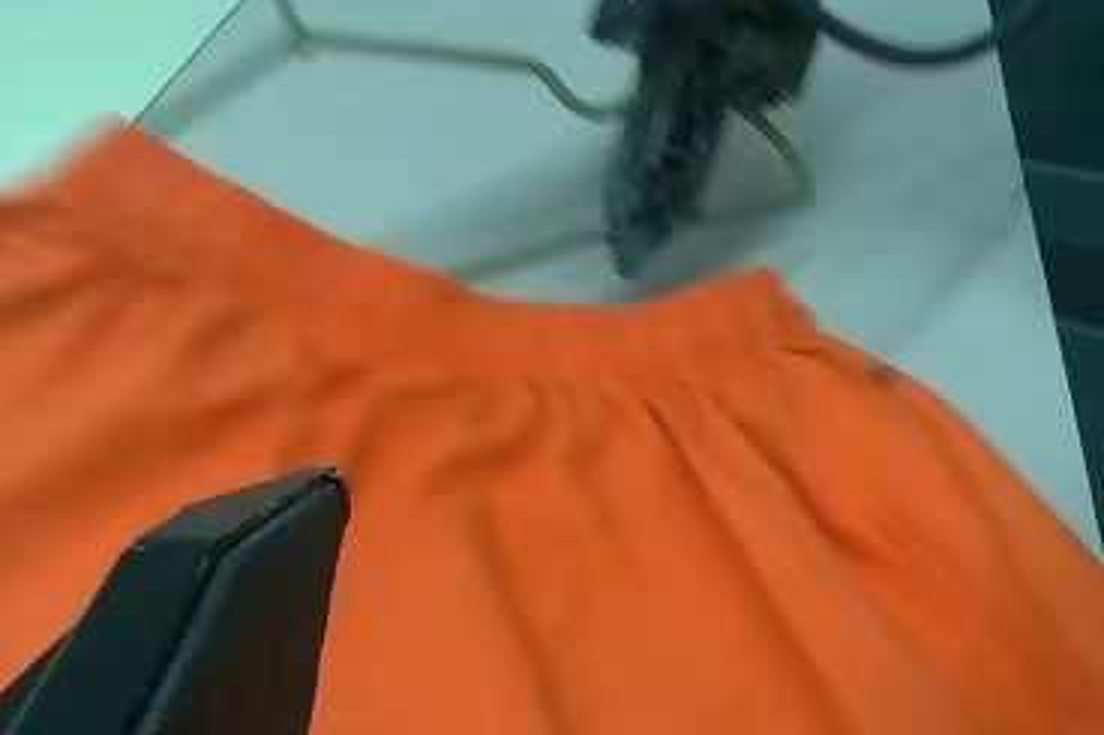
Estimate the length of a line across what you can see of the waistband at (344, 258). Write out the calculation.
Real size ≈ 22.8 cm
Edge pixels: (36, 190), (753, 350)
Size in pixels = √((753 - 36)² + (350 - 190)²) = 735 px
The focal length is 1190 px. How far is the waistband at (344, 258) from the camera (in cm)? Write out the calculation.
Distance from the camera = focal length · real size / size in pixels = 1190 · 22.8 / 735 = 36.9 cm
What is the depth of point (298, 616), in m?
0.090
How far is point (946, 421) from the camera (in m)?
0.315
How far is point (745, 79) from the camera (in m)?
0.384
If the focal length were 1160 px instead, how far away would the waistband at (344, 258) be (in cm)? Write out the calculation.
Distance from the camera = focal length · real size / size in pixels = 1160 · 22.8 / 735 = 36.0 cm
